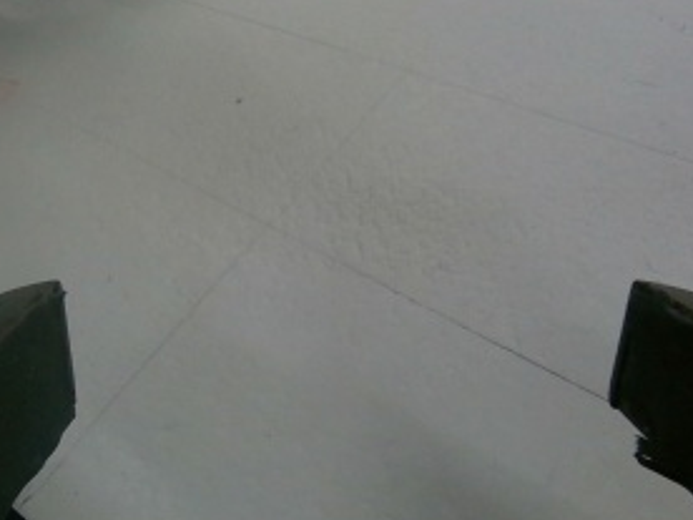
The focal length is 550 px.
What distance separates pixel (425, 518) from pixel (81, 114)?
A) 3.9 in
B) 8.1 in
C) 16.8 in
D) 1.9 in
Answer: B) 8.1 in
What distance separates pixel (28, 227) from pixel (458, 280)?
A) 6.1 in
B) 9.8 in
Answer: A) 6.1 in
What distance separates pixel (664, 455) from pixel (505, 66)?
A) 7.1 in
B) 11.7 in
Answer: A) 7.1 in
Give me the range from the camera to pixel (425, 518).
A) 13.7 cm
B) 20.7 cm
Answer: A) 13.7 cm
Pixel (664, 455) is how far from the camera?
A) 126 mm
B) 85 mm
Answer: B) 85 mm
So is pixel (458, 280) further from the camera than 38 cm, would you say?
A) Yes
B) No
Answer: B) No
